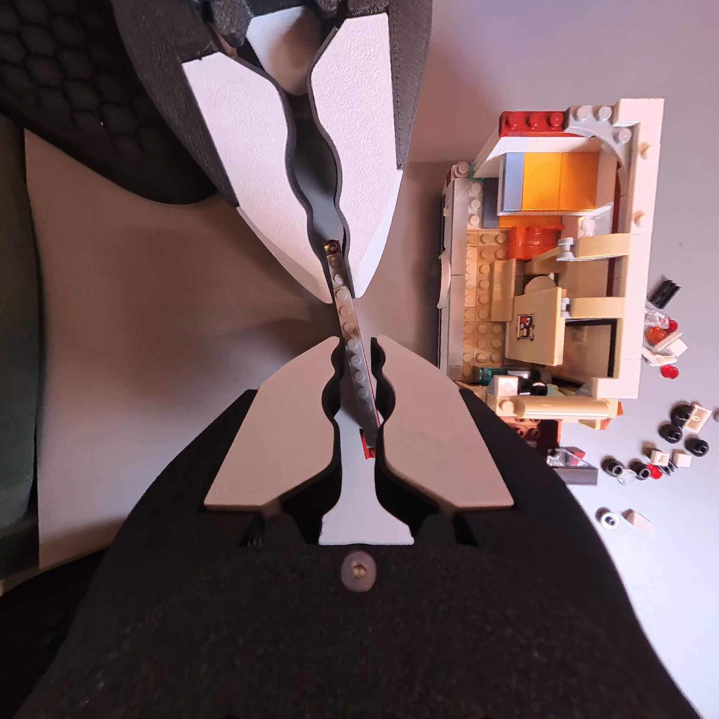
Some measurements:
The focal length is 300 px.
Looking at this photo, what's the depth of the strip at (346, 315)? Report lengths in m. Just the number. 0.145
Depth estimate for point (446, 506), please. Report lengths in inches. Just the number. 2.5
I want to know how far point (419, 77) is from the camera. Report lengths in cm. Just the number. 9.9
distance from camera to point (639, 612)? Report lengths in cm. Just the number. 20.1
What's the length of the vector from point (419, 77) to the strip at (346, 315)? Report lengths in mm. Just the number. 89
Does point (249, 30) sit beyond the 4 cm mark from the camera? yes
